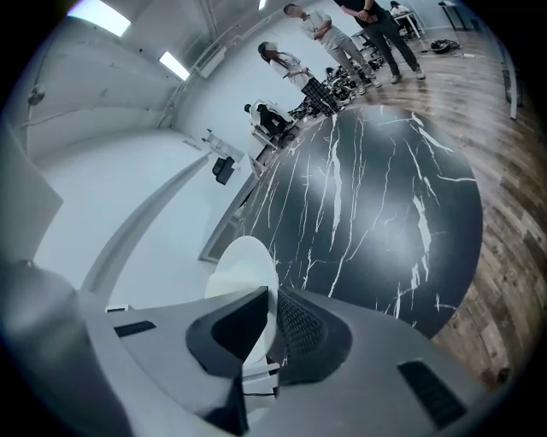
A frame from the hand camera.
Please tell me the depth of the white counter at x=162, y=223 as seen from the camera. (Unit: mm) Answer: 1093 millimetres
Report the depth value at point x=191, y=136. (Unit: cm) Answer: 310.2 centimetres
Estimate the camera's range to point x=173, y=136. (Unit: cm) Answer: 245.5 centimetres
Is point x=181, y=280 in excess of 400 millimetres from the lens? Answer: yes
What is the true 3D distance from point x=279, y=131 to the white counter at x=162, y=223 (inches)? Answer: 108.4 inches
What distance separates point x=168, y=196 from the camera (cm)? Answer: 136.6 centimetres
